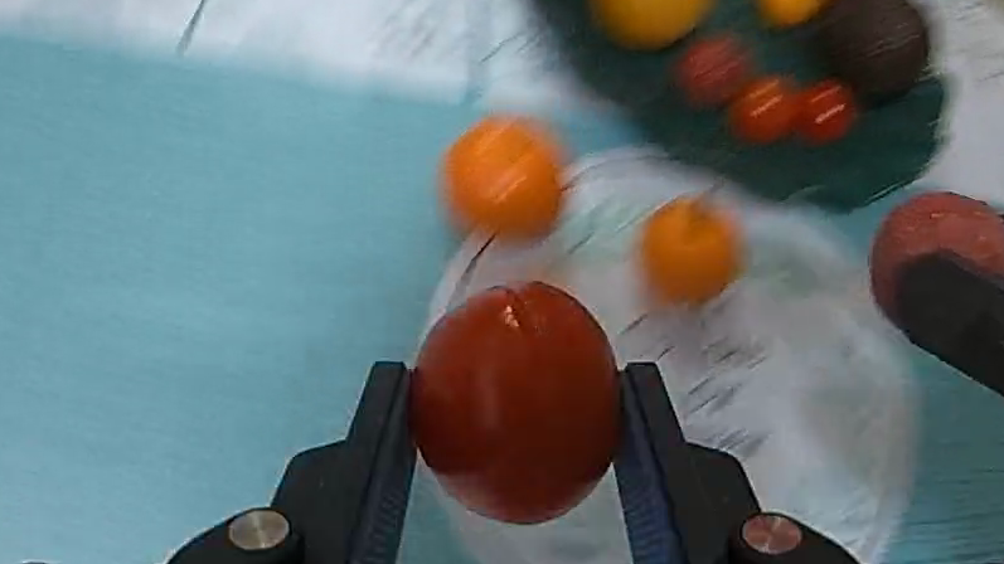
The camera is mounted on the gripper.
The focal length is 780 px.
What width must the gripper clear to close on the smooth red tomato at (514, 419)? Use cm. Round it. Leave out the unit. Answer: 3
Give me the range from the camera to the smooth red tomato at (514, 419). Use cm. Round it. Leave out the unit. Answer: 10
